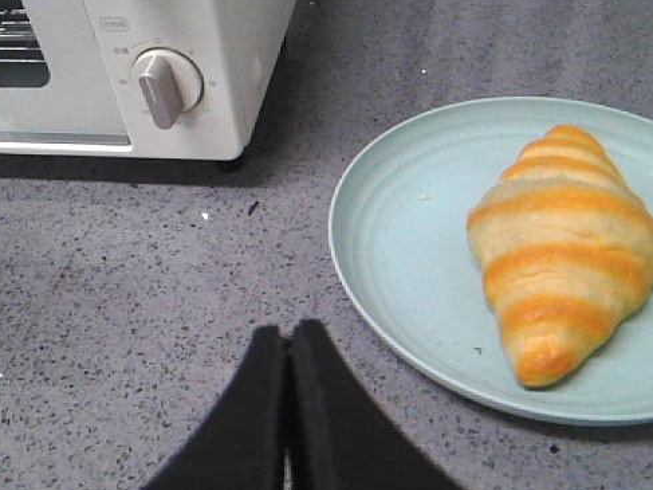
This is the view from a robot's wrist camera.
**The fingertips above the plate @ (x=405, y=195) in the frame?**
no

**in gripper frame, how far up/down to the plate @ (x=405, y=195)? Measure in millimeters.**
56 down

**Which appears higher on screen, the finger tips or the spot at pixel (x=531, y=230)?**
the spot at pixel (x=531, y=230)

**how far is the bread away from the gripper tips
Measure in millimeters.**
189

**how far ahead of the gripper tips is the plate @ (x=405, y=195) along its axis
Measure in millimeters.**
236

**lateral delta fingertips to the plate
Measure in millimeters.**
64 to the right

